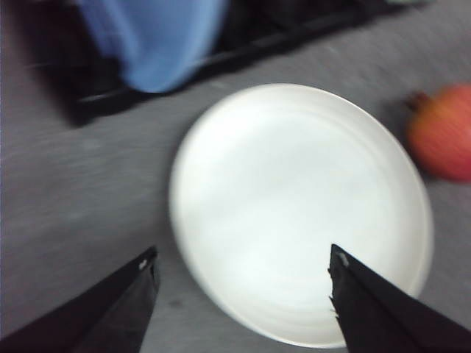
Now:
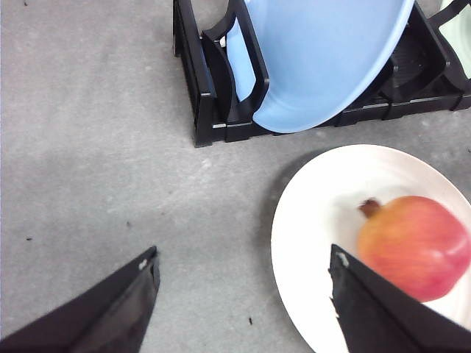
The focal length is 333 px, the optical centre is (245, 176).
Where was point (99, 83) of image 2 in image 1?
out of view
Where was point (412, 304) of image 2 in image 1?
on the gripper
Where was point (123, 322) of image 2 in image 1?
on the gripper
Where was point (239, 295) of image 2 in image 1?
hidden
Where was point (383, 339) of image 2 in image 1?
on the gripper
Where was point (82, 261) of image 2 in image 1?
out of view
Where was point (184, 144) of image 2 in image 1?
[60, 128]
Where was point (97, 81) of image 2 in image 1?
out of view
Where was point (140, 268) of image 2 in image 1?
on the gripper
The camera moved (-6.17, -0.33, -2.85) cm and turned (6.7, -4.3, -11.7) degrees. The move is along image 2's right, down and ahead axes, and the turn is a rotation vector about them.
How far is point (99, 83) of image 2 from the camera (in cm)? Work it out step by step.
Same point in image 1: out of view, so can't triangulate
Estimated depth ≈ 32.4 cm
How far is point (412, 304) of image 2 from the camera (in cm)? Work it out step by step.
Same point in image 1: it moves with the camera, so can't triangulate
Estimated depth ≈ 8.6 cm
